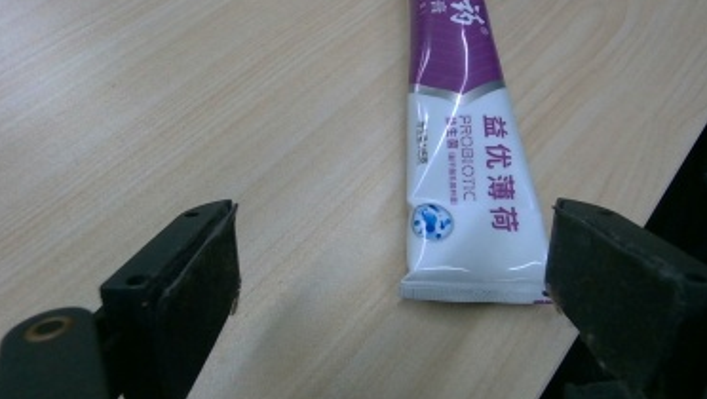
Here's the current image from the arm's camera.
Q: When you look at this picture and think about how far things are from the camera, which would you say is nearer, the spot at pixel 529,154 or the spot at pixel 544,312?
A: Of the spot at pixel 529,154 and the spot at pixel 544,312, the shallower in depth is the spot at pixel 544,312.
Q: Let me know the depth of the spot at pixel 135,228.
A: The spot at pixel 135,228 appears at a camera distance of 136 millimetres.
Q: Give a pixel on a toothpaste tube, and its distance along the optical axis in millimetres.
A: 468,154, 134 millimetres
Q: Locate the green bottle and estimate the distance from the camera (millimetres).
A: There isn't a green bottle in this view.
